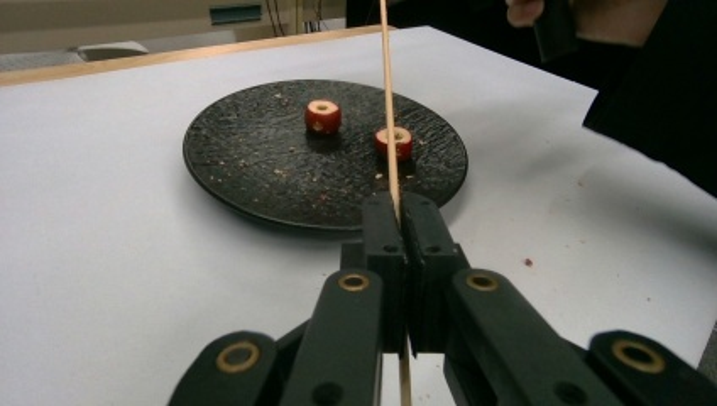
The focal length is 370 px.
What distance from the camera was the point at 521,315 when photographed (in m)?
0.06

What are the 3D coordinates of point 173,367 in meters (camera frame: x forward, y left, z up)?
(0.160, 0.081, -0.072)

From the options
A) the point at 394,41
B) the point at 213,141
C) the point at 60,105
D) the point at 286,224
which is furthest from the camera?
the point at 394,41

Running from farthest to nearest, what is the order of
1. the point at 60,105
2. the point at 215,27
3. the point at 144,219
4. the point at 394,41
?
1. the point at 215,27
2. the point at 394,41
3. the point at 60,105
4. the point at 144,219

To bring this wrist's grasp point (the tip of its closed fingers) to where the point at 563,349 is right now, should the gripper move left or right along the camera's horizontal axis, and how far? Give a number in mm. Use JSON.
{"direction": "right", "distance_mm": 20}

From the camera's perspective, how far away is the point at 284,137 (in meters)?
0.29

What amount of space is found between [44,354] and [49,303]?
1.11 inches

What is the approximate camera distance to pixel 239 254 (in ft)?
0.69

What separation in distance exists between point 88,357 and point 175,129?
19.9 centimetres

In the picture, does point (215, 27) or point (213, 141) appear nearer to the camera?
point (213, 141)

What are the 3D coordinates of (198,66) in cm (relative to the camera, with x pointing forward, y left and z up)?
(40.5, 17.8, 15.1)

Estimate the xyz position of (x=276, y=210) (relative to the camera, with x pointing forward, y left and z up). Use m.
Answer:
(0.215, 0.048, -0.004)

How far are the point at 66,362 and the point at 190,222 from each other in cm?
9.3

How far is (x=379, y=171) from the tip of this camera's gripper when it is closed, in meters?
0.16

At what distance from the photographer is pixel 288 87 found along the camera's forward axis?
1.121 feet

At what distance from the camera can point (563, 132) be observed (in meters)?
0.38

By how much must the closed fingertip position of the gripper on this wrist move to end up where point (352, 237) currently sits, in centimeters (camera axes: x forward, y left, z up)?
(11.6, 1.3, -1.4)

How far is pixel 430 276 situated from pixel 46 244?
227 millimetres

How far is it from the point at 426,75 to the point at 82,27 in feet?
4.64

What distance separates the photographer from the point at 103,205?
231 mm

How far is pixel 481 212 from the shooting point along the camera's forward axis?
26.5cm

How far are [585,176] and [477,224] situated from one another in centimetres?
13.4

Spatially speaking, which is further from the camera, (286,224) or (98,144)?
(98,144)

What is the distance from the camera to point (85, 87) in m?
0.35

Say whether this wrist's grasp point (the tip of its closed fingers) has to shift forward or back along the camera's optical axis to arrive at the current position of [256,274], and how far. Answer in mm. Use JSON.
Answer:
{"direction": "forward", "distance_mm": 88}

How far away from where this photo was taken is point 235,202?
21.0cm

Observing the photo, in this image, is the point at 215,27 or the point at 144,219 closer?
the point at 144,219
